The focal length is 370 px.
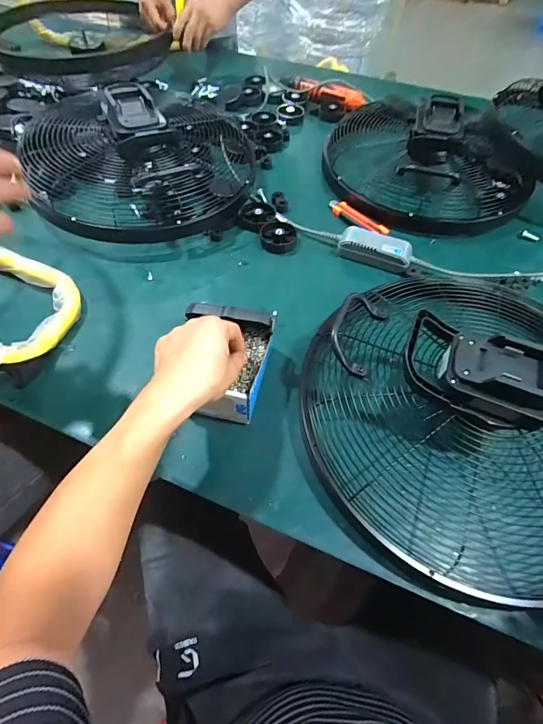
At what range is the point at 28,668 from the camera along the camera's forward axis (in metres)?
0.239

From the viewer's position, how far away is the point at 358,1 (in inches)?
66.05

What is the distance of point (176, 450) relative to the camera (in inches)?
18.26

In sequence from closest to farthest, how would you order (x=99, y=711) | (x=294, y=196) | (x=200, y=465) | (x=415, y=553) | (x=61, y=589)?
(x=61, y=589)
(x=415, y=553)
(x=200, y=465)
(x=294, y=196)
(x=99, y=711)

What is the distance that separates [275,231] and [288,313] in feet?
0.588

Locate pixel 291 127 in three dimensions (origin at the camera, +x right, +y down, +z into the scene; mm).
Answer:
(49, -582, 908)

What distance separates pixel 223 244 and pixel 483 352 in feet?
1.520

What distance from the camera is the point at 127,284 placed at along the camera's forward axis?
61.0 cm

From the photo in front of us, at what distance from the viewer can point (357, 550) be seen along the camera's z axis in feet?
1.325

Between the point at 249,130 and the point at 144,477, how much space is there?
2.672ft

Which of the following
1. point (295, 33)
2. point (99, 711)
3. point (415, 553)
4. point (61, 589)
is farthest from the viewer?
point (295, 33)

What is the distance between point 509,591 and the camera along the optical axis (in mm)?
385

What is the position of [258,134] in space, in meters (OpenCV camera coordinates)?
(-0.030, -0.523, 0.842)

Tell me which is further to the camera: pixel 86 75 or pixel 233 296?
pixel 86 75

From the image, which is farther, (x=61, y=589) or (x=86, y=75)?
(x=86, y=75)

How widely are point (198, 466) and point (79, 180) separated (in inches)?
25.47

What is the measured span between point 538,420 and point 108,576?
447mm

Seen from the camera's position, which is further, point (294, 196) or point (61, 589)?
point (294, 196)

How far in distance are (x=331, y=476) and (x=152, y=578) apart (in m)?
0.313

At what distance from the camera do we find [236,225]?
70.4cm

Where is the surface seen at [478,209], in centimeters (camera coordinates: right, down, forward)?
(41.3, -30.4, 73.1)

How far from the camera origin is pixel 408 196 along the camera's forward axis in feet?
2.427

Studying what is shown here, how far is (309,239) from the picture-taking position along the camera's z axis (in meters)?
0.697
